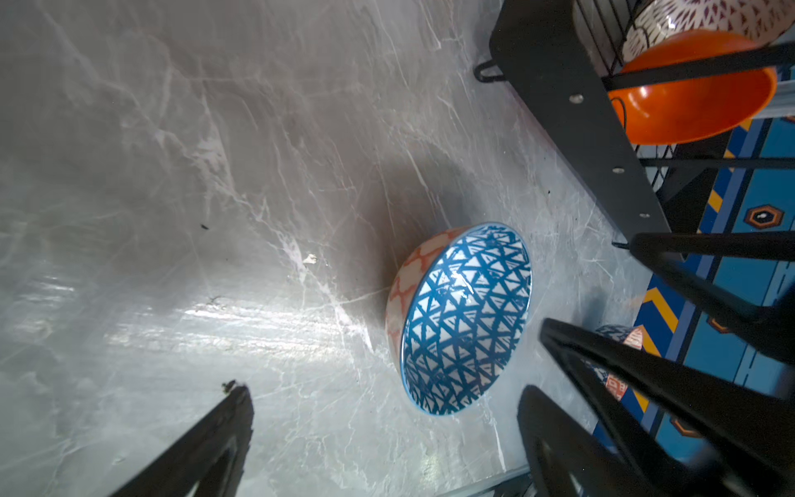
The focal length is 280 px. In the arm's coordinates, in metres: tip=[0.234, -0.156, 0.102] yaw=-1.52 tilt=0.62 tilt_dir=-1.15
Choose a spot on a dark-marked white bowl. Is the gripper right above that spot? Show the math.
Dark-marked white bowl: at (705, 15)
Going straight down, the gripper lands at: (301, 300)
Gap right in the image ≈ 0.359 m
Gap up in the image ≈ 0.195 m
Image right, in the arm's axes = (cos(yaw), sin(yaw)) = (cos(-1.52), sin(-1.52)) = (0.051, -0.999)
Image up, in the arm's axes = (-sin(yaw), cos(yaw)) = (0.999, 0.051)
Move = gap right * image right + gap up * image up = 0.359 * (0.051, -0.999) + 0.195 * (0.999, 0.051) = (0.213, -0.349) m
New position = tip + move = (0.234, -0.156) + (0.213, -0.349) = (0.447, -0.505) m
Length of the move = sqrt(0.213^2 + (-0.349)^2) = 0.409 m
Lined up (within 0.02 m)? 0.409 >= 0.02, so no
